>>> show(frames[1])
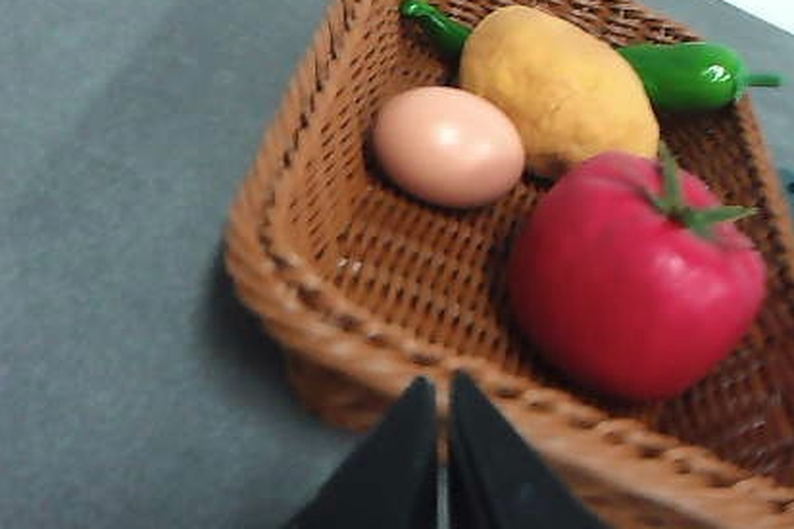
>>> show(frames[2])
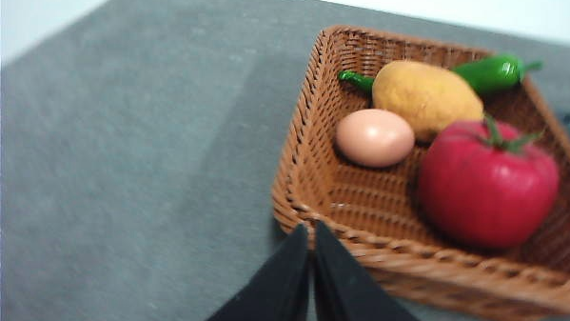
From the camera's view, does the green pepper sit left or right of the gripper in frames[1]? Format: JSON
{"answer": "right"}

